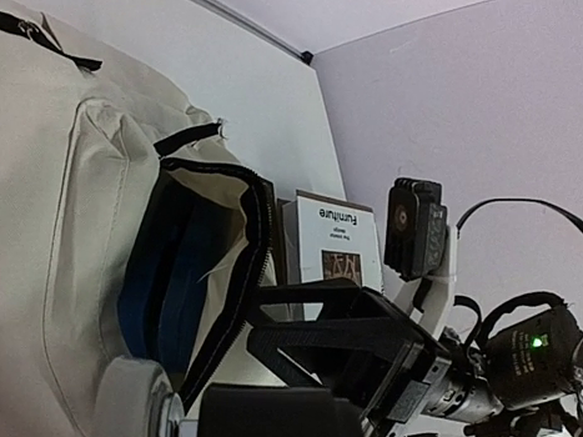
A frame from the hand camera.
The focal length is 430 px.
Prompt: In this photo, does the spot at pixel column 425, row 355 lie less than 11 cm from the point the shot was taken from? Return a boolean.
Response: False

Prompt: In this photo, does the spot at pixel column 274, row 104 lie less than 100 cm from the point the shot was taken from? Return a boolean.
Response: True

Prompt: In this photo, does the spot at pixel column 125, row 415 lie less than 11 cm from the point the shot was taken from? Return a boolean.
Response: True

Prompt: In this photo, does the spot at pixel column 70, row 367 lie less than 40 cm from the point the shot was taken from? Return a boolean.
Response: True

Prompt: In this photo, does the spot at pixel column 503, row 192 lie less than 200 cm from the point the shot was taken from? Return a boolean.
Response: True

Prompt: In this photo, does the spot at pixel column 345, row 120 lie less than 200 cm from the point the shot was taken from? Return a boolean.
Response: True

